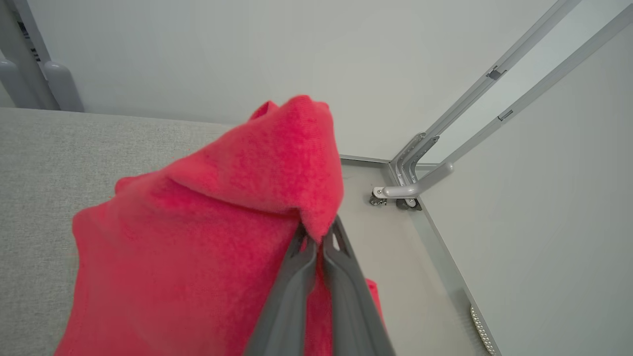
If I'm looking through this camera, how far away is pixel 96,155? 25.9 centimetres
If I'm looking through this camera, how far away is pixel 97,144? 26.8 centimetres
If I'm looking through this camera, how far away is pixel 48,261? 19.1 centimetres
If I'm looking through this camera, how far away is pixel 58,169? 23.5 centimetres
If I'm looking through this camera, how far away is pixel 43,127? 25.9 centimetres
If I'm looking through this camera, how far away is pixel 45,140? 24.9 centimetres
